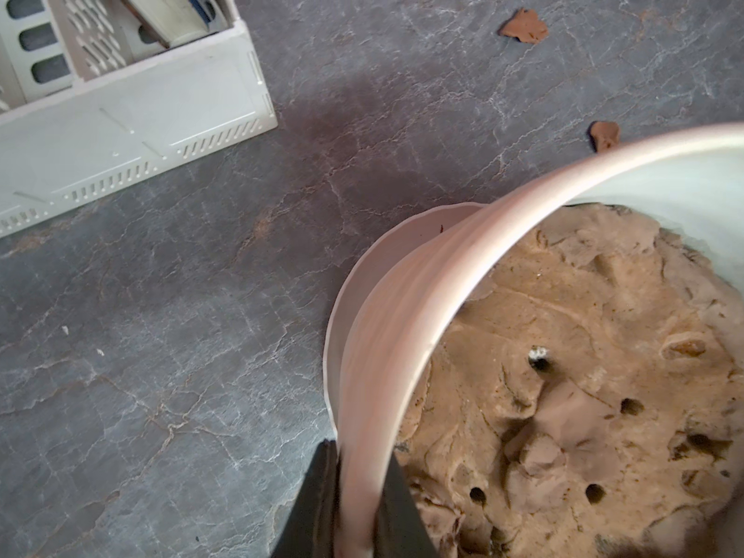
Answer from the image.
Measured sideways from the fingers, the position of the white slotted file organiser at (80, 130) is 14.7 centimetres to the left.
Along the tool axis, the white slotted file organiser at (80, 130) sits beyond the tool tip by 12.1 centimetres.
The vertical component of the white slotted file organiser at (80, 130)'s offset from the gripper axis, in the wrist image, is 7.8 centimetres up.
